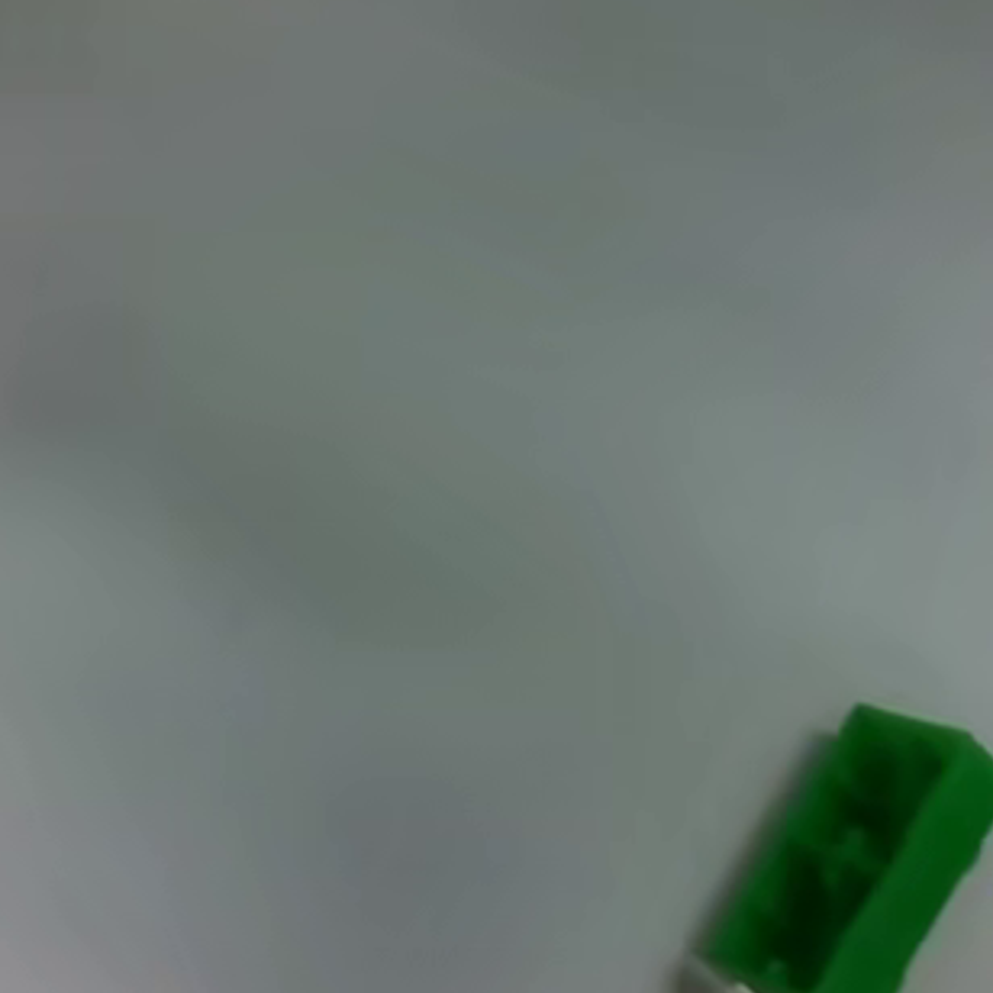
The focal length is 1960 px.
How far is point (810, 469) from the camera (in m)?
0.212
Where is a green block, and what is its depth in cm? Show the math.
Position in the image: (862, 865)
Edges: (770, 810), (940, 911)
Size in the image = sqrt((940 - 770)^2 + (911 - 810)^2) = 198 px
True size: about 2.0 cm
Distance from the camera = focal length * true size / size in the image = 1960 * 2.0 / 198 = 19.8 cm
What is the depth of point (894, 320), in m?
0.215
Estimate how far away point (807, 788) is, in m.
0.202
